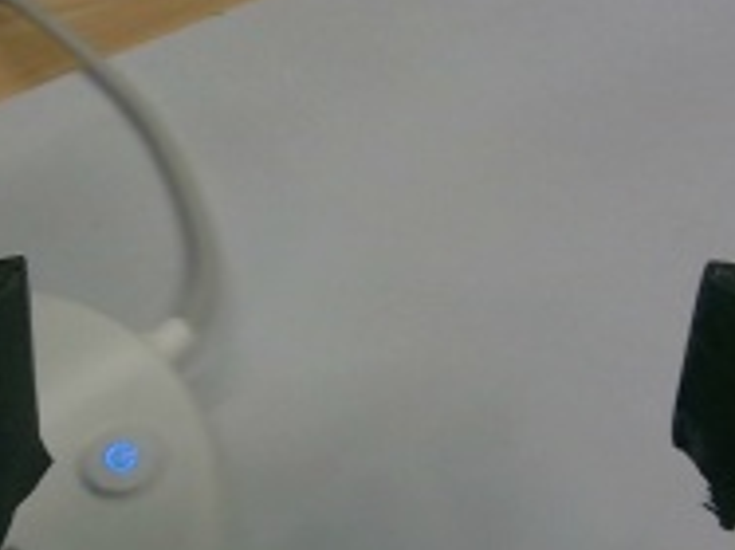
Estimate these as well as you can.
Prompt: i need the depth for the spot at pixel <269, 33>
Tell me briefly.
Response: Roughly 330 mm.

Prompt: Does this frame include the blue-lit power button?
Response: yes

